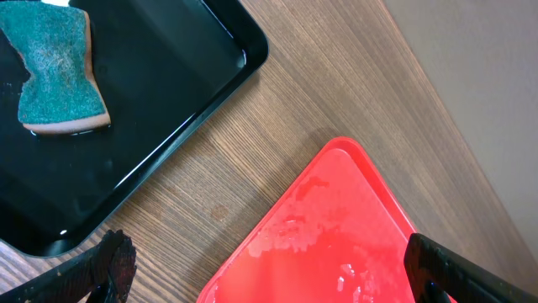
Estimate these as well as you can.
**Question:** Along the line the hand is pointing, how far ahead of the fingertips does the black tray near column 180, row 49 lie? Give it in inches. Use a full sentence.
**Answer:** The along-axis distance from the fingertips to the black tray near column 180, row 49 works out to 8.8 in.

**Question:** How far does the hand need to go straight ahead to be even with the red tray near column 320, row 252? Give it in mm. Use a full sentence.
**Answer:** In the pointing direction, the distance still to close between the jaws and the red tray near column 320, row 252 is 184 mm.

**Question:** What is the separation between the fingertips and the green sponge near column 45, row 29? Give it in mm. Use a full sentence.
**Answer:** The green sponge near column 45, row 29 lies roughly 229 mm from the fingertips.

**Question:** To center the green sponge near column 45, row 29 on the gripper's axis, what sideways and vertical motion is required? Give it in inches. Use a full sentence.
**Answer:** To center the green sponge near column 45, row 29 on the tool axis, the gripper moves 6.4 in to the left and 2.6 in up.

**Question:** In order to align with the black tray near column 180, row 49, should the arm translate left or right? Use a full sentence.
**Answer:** With the gripper as reference, the black tray near column 180, row 49 sits to the left.

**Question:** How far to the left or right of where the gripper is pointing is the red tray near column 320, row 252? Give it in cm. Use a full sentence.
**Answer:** The side-to-side move that centers the gripper on the red tray near column 320, row 252 is 6.5 cm to the right.

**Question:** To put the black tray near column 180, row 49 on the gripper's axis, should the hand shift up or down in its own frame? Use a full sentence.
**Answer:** In the tool frame, pointing straight at the black tray near column 180, row 49 requires the gripper to move up.

